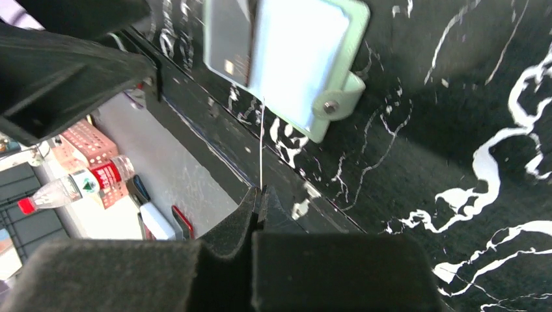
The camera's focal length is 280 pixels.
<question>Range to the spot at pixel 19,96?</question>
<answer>around 15.0cm</answer>
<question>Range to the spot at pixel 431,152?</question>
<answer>around 17.6cm</answer>
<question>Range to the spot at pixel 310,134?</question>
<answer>around 23.3cm</answer>
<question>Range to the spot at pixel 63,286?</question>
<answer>around 3.0cm</answer>
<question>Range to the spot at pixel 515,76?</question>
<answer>around 13.4cm</answer>
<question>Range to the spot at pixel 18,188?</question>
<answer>around 227.6cm</answer>
